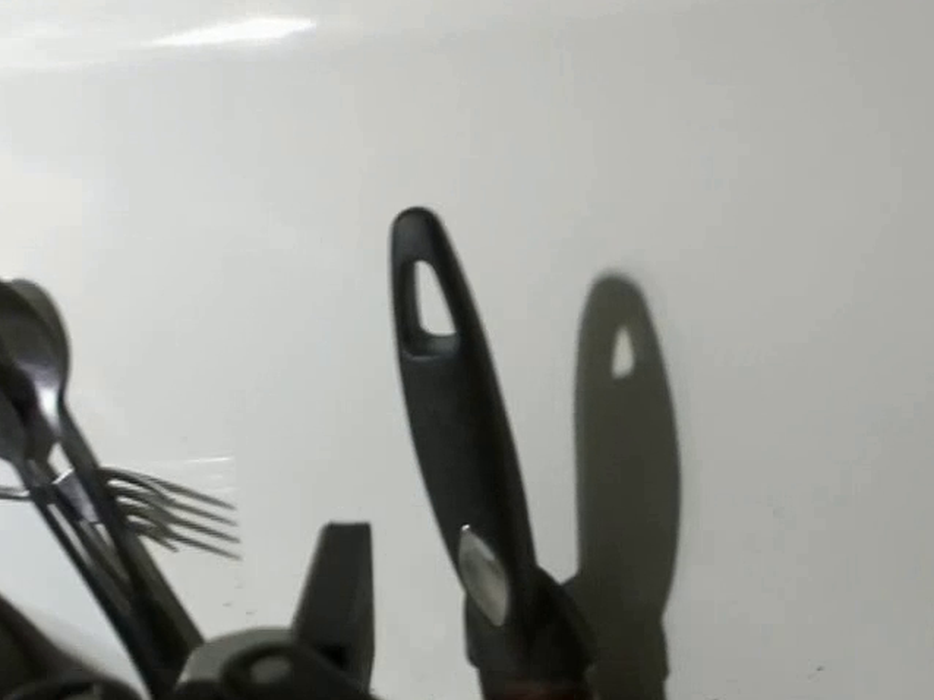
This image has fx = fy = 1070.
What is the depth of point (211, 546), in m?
0.404
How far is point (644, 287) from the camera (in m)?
0.320
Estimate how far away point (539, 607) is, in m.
0.318
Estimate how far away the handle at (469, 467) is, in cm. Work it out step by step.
Real span ≈ 2.6 cm
Edge pixels: (425, 482), (514, 452)
Span in pixels = √((514 - 425)² + (482 - 452)²) = 94 px
Distance from the camera = focal length × real span / span in pixels = 1070 × 2.6 / 94 = 29.6 cm
